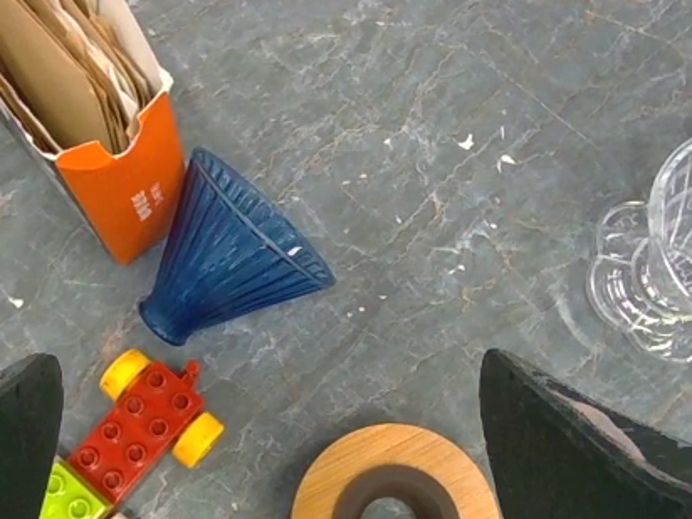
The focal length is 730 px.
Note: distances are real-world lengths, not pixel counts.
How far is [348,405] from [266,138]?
158mm

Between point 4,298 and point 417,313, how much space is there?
0.730 ft

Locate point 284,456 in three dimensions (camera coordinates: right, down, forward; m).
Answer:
(-0.032, 0.100, 0.368)

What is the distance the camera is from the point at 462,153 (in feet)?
1.410

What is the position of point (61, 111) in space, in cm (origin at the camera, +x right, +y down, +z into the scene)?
(-13.7, -7.1, 33.9)

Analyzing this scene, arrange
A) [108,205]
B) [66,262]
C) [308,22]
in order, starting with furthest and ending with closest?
1. [308,22]
2. [66,262]
3. [108,205]

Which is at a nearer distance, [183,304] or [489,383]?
[489,383]

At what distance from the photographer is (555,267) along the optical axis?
0.416 meters

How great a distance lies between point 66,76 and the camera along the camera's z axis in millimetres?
304

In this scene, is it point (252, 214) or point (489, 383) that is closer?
point (489, 383)

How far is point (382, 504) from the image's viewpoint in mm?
366

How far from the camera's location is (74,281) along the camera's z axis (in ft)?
1.246

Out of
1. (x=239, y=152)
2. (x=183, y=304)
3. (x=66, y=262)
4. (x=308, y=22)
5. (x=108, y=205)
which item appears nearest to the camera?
(x=108, y=205)

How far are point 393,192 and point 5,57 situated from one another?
21.7 cm

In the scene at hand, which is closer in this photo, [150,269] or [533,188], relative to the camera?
[150,269]

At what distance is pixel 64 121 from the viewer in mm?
345

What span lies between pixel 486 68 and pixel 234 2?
0.516 ft

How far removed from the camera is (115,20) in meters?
0.298

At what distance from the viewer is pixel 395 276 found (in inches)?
15.88

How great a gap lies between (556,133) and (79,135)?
0.887 feet

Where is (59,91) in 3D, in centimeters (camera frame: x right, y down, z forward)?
(-13.2, -7.7, 32.3)

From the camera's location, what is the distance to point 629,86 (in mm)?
456

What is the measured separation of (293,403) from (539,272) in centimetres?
15.5
